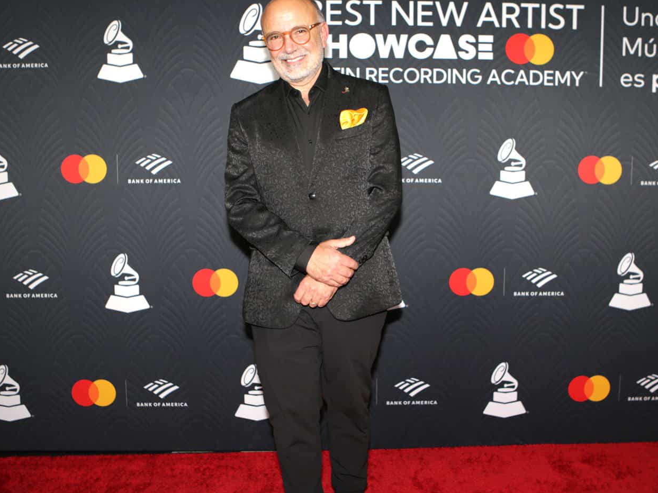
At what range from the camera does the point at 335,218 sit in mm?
1835

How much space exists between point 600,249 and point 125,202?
2.21 meters

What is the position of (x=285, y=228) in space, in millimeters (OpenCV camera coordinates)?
(-136, -56, 1828)

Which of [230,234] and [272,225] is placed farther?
[230,234]

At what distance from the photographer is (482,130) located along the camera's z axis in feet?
8.27

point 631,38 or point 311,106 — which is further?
point 631,38

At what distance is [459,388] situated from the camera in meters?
2.63

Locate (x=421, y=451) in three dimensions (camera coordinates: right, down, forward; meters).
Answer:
(0.44, 0.98, 2.61)

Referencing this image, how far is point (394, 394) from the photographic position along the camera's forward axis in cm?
264

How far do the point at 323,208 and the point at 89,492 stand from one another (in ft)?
5.20

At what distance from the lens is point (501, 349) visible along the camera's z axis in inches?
103

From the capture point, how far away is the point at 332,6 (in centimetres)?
250

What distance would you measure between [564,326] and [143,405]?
2.04 m

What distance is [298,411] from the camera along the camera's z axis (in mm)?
1879

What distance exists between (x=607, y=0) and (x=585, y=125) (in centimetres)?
55

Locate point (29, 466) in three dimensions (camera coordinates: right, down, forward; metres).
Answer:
(-1.35, 1.00, 2.63)

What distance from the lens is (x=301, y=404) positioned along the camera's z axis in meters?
1.88

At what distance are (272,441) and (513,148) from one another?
1781mm

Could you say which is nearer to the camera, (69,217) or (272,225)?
(272,225)

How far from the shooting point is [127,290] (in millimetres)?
2681

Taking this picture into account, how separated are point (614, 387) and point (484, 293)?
31.6 inches
